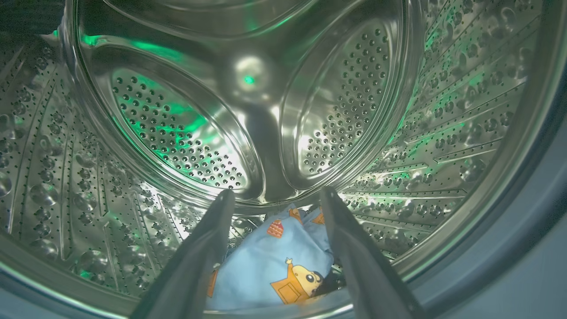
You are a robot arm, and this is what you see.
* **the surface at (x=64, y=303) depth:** 13.1 centimetres
